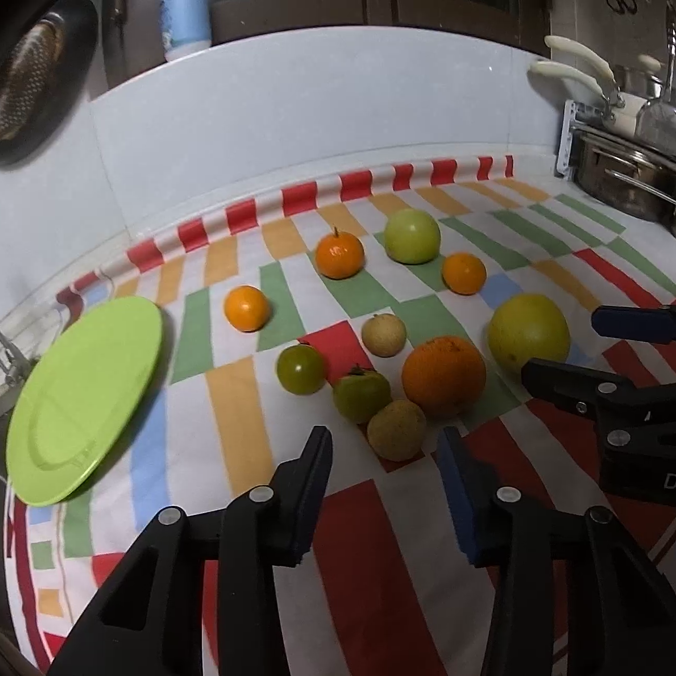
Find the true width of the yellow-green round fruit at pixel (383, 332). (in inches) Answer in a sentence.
Edge to edge, the yellow-green round fruit at pixel (383, 332) spans 1.0 inches.
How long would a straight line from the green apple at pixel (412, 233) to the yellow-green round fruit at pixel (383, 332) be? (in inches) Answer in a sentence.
In the real scene, the green apple at pixel (412, 233) and the yellow-green round fruit at pixel (383, 332) are separated by 4.2 inches, point to point.
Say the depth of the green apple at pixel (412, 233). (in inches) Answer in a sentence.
The distance between the camera and the green apple at pixel (412, 233) comes out to 9.6 inches.
